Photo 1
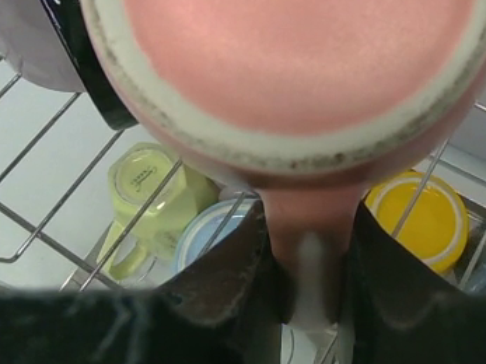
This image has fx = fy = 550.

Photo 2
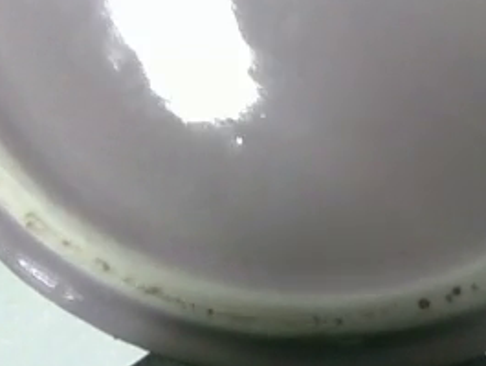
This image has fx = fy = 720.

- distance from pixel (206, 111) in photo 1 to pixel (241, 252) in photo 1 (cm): 3.1
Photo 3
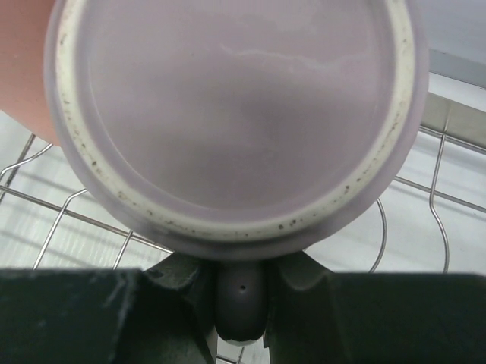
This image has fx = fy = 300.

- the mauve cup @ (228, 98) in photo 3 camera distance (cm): 7.7
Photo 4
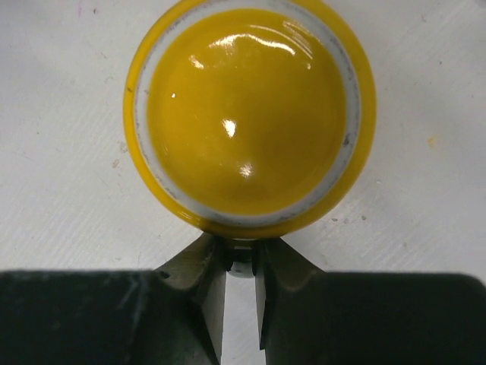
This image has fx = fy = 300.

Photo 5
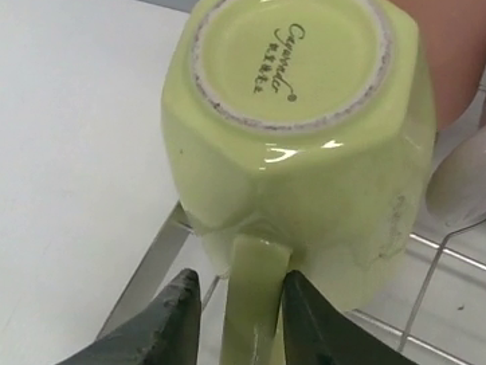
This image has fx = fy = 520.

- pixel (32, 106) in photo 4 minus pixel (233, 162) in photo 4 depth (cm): 9.6
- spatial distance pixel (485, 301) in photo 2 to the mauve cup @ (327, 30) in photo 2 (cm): 3.4
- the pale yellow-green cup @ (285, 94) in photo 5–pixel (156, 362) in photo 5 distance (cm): 6.4
